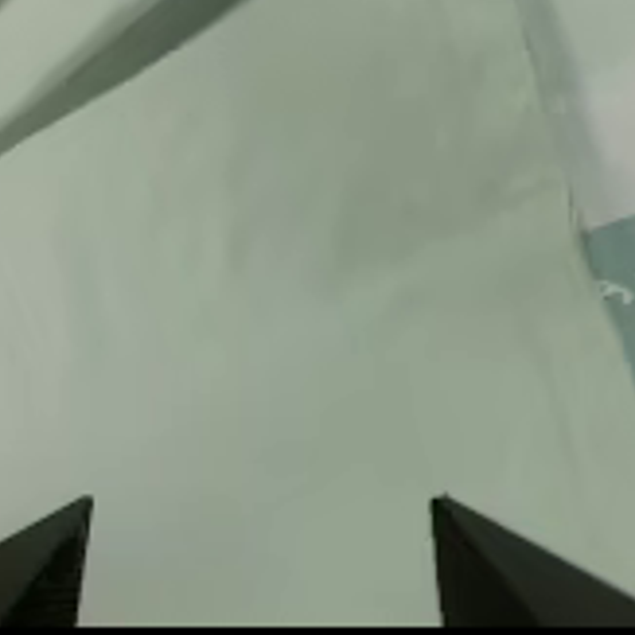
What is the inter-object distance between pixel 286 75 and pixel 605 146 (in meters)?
0.113

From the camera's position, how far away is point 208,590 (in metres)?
0.357

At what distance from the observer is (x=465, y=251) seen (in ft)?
0.939

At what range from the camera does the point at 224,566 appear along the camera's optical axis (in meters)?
0.351

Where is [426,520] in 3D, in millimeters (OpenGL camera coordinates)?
(37, -68, -302)

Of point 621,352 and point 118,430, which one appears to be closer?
point 621,352

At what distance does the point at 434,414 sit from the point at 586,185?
8.6 centimetres

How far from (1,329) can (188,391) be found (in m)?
0.118

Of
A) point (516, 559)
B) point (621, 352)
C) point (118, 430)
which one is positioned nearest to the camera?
point (516, 559)

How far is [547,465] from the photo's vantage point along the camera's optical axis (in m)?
0.279

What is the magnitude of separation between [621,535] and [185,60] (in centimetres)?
22.5

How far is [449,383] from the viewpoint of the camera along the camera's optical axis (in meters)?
0.293

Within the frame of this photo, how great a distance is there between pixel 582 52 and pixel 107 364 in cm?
22.4

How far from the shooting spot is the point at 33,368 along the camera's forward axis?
1.327ft

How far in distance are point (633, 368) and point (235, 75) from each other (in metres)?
0.171

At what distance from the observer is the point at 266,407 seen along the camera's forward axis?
13.14 inches

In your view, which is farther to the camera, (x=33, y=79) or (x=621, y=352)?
(x=33, y=79)

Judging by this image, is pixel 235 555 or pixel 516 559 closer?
pixel 516 559

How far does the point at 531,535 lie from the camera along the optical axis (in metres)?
0.284

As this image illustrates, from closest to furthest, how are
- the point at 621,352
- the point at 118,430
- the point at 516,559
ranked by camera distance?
the point at 516,559 → the point at 621,352 → the point at 118,430

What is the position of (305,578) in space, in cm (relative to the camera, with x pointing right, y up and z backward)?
(-0.4, -9.7, -33.0)

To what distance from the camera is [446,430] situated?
0.968 ft

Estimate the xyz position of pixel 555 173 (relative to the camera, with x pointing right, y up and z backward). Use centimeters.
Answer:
(6.9, 4.2, -26.9)
